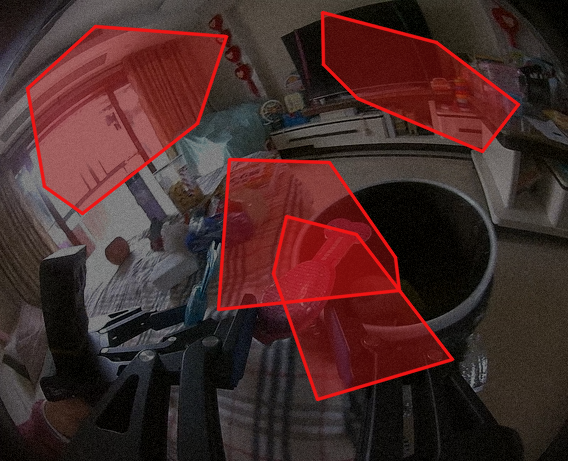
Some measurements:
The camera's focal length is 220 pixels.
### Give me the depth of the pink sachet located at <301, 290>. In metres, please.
0.116

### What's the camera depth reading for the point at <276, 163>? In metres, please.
0.480

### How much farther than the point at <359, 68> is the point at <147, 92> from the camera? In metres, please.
0.516

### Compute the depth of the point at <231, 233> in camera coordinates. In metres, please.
0.288

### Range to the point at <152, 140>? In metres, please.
2.140

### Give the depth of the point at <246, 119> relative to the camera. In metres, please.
1.887

